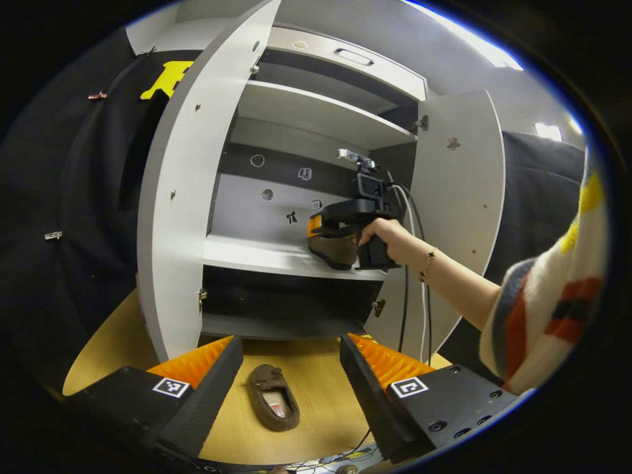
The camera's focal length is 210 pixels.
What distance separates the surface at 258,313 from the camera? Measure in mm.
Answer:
531 mm
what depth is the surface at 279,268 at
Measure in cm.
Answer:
43 cm
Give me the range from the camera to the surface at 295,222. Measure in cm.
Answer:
71 cm
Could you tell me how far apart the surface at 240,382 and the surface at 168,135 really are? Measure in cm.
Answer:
56 cm
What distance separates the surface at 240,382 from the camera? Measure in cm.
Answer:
37 cm
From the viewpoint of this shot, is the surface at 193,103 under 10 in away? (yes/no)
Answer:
yes
